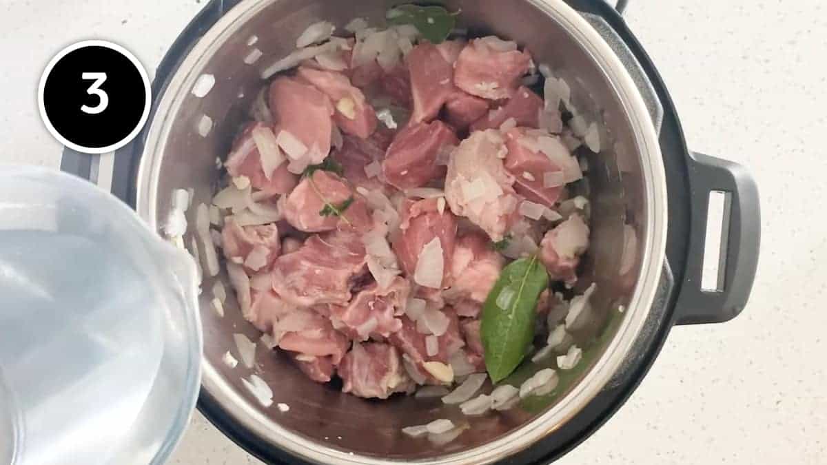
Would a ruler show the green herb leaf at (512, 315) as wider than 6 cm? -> No
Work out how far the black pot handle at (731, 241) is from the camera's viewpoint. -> 49.9 cm
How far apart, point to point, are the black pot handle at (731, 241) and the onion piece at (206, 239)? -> 24.2 cm
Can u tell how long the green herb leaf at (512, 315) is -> 6.2 cm
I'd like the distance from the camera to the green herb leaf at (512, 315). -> 54.4 cm
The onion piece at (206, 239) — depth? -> 54.1 cm
